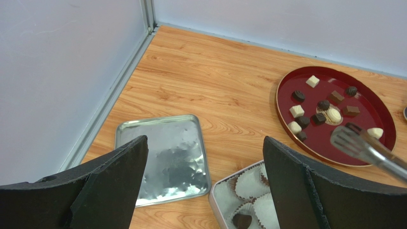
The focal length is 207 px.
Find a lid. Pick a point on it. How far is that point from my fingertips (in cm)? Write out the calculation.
Where the fingertips would meet: at (205, 142), depth ≈ 14.9 cm
Lid: at (162, 157), depth ≈ 43.8 cm
Ahead = object depth - fingertip depth = 43.8 - 14.9 = 28.9 cm
Right of the fingertips ≈ -9.2 cm
Down from the fingertips ≈ 6.8 cm
Straight-line distance = √(ahead² + right² + down²) = √(28.9² + (-9.2)² + 6.8²) = 31.1 cm
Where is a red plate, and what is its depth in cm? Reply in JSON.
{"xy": [368, 103], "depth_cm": 56.6}
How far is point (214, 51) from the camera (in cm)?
63.6
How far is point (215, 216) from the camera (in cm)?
38.2
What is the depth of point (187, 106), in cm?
51.7
